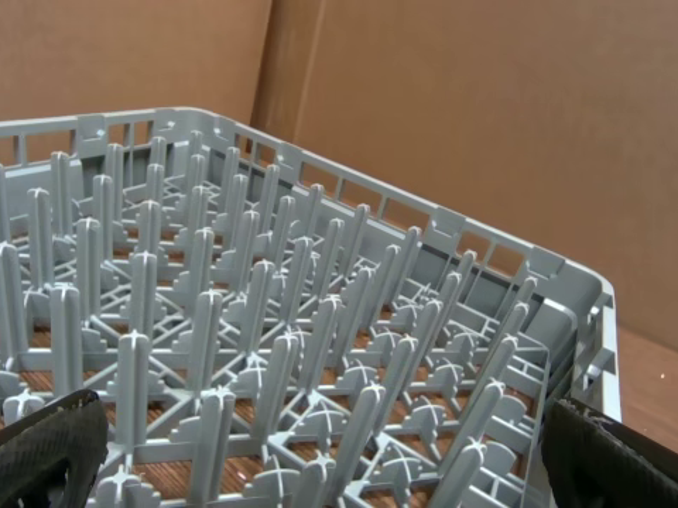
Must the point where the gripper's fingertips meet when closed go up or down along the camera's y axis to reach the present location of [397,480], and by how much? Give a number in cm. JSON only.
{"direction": "down", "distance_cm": 9.7}

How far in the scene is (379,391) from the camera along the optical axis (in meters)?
0.223

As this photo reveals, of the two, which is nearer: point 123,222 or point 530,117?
point 123,222

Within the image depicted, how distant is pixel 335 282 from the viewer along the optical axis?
44.9 centimetres

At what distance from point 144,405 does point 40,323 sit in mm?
150

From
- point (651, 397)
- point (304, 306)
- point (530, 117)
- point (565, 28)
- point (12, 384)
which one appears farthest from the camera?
point (530, 117)

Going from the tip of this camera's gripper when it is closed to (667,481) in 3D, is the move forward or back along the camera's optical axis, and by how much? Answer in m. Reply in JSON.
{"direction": "back", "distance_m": 0.031}

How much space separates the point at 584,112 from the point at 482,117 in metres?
0.116

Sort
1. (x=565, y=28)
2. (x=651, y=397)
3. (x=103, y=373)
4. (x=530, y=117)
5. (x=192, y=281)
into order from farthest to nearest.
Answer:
(x=530, y=117) > (x=565, y=28) > (x=651, y=397) > (x=192, y=281) > (x=103, y=373)

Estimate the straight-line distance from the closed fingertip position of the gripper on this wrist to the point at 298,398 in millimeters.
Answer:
223

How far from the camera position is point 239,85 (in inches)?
29.67

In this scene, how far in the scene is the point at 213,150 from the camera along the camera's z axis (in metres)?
0.560

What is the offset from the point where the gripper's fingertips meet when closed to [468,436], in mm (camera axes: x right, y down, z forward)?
(78, 72, 172)

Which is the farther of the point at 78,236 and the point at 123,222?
the point at 123,222

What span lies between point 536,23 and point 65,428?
23.82 inches

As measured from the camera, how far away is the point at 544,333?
0.436 meters

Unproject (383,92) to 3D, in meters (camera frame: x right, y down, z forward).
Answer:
(0.063, -0.231, 0.658)

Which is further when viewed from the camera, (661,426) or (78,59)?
(78,59)

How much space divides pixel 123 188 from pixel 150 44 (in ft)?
0.713

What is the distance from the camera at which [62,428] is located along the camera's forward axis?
0.259 ft

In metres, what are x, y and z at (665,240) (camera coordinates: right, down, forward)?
(0.365, -0.015, 0.518)

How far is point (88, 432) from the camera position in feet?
0.285

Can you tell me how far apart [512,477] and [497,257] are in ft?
0.730

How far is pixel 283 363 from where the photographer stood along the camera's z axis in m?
0.245

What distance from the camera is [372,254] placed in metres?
0.497

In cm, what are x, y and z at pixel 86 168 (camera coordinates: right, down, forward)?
(-25.6, -8.7, 45.8)

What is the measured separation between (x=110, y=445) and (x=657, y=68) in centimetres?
59.1
